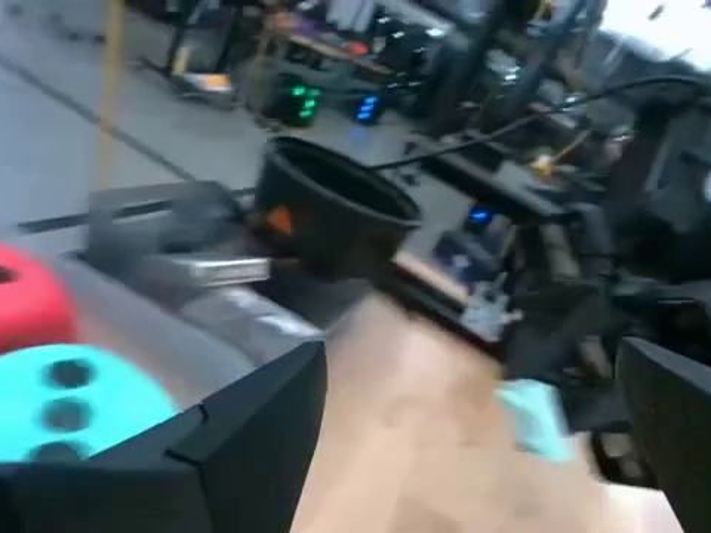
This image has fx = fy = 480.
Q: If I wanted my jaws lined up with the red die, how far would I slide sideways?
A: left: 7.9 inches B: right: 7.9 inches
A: A: left: 7.9 inches
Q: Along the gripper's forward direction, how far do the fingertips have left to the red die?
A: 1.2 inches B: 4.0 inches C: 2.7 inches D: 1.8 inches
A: B: 4.0 inches
